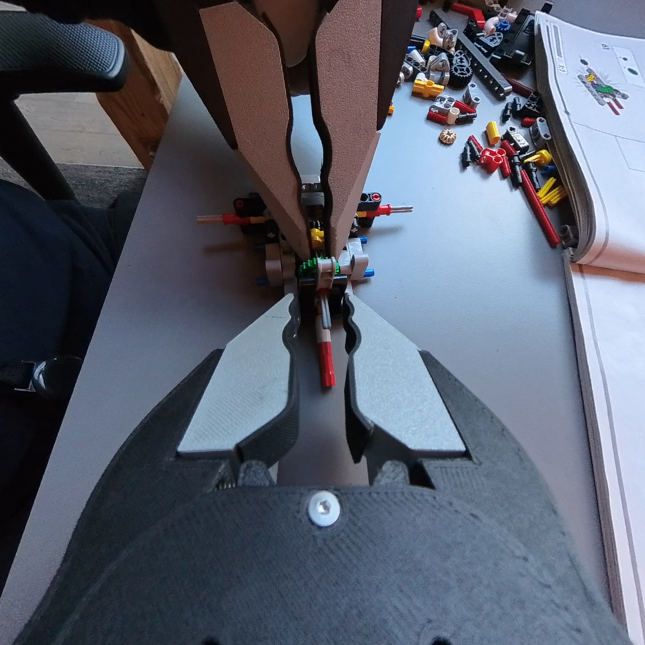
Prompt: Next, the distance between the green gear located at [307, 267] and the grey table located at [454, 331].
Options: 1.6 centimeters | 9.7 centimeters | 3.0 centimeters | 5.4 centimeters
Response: 9.7 centimeters

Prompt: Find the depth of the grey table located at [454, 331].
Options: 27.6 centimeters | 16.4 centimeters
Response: 16.4 centimeters

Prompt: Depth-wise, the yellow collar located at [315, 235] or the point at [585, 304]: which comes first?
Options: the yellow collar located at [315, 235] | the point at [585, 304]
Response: the yellow collar located at [315, 235]

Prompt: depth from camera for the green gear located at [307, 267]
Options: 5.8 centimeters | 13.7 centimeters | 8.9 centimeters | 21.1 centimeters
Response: 13.7 centimeters

